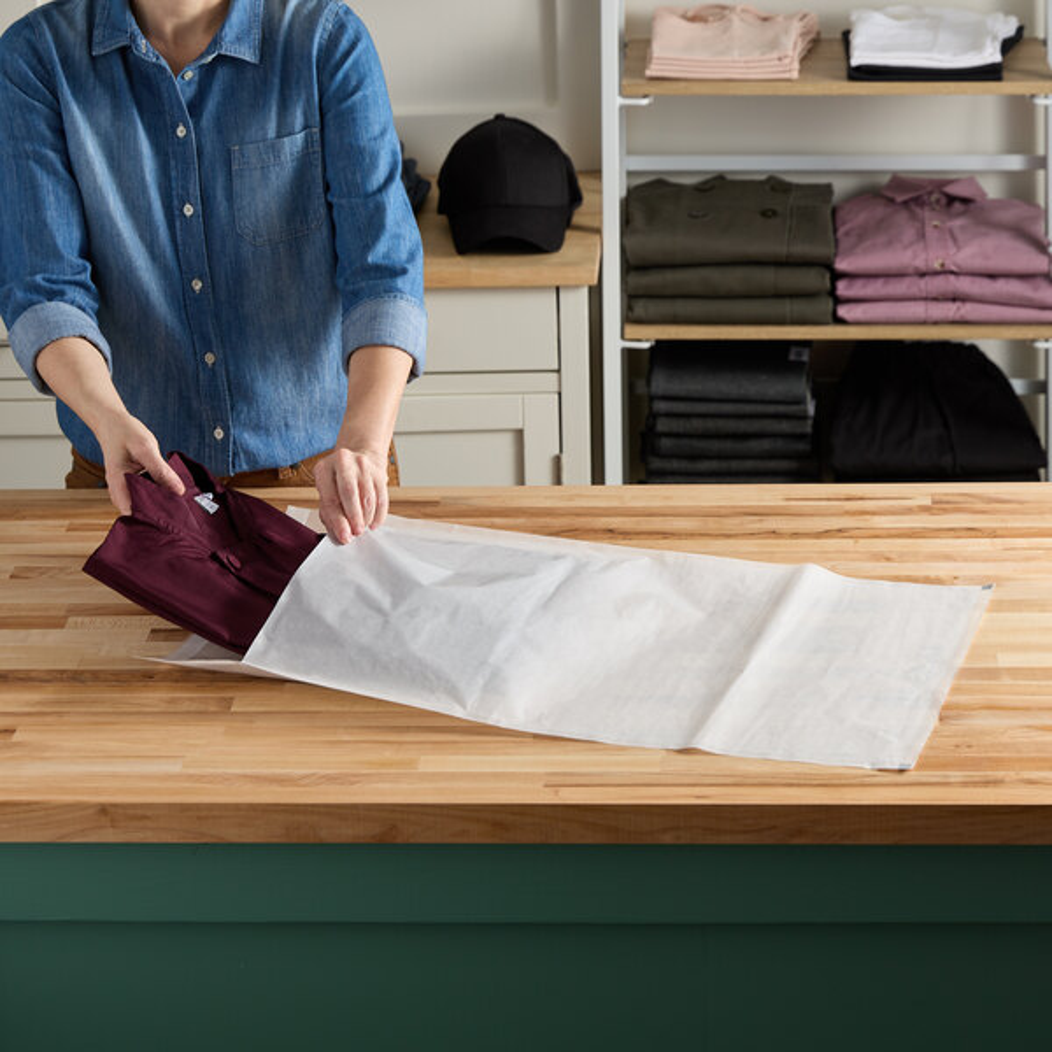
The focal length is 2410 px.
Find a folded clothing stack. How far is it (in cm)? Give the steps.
Position in the image: (728, 251)
Edges: (625, 253), (833, 251)
Apparent span = sqrt((833 - 625)^2 + (253 - 251)^2) = 208 px
Actual span ≈ 29.6 cm
Depth = focal length * actual span / apparent span = 2410 * 29.6 / 208 = 343.0 cm
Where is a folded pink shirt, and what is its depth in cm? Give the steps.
Position in the image: (938, 230)
Edges: (837, 227), (1047, 239)
Apparent span = sqrt((1047 - 837)^2 + (239 - 227)^2) = 210 px
Actual span ≈ 29.8 cm
Depth = focal length * actual span / apparent span = 2410 * 29.8 / 210 = 342.0 cm
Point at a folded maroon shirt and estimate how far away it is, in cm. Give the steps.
Position in the image: (202, 554)
Edges: (107, 535), (291, 575)
Apparent span = sqrt((291 - 107)^2 + (575 - 535)^2) = 188 px
Actual span ≈ 17.2 cm
Depth = focal length * actual span / apparent span = 2410 * 17.2 / 188 = 220.5 cm
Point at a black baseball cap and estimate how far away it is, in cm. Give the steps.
Position in the image: (507, 188)
Edges: (439, 172), (579, 204)
Apparent span = sqrt((579 - 439)^2 + (204 - 172)^2) = 144 px
Actual span ≈ 19.9 cm
Depth = focal length * actual span / apparent span = 2410 * 19.9 / 144 = 333.0 cm
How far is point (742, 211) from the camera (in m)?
3.426
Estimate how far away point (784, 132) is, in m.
3.647
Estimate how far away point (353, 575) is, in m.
2.195
